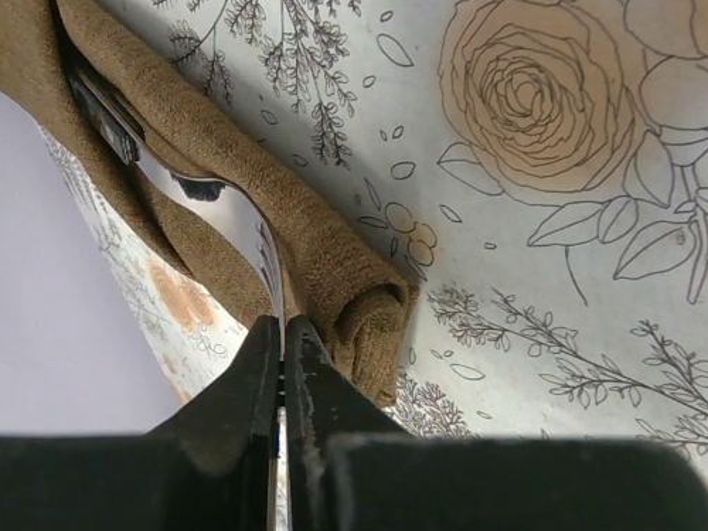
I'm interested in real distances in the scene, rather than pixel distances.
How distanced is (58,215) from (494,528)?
479mm

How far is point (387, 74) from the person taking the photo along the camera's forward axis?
0.129m

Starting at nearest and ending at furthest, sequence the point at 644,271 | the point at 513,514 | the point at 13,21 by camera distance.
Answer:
1. the point at 513,514
2. the point at 644,271
3. the point at 13,21

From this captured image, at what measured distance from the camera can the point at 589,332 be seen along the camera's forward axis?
126mm

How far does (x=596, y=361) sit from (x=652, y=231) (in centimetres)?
3.5

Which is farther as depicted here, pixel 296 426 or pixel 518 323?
pixel 518 323

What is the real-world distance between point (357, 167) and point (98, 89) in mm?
110

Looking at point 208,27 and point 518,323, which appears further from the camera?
point 208,27

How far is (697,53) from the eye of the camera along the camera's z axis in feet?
0.282

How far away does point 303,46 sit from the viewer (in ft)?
0.472

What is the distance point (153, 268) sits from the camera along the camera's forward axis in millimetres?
345

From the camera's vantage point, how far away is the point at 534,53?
10.3 centimetres

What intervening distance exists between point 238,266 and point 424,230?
0.247ft

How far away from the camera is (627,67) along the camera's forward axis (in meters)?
0.093

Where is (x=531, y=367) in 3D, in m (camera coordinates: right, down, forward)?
(0.040, 0.023, 0.144)

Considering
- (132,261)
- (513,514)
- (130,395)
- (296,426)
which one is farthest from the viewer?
(130,395)

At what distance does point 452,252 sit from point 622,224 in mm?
43

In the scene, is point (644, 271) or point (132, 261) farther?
point (132, 261)

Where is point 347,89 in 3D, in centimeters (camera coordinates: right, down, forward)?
(-0.2, -4.0, 14.1)

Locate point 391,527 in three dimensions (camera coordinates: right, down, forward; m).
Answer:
(0.002, 0.013, 0.031)

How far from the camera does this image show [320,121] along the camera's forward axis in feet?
0.505

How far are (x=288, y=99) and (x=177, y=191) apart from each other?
0.189ft

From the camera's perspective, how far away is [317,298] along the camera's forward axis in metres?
0.155
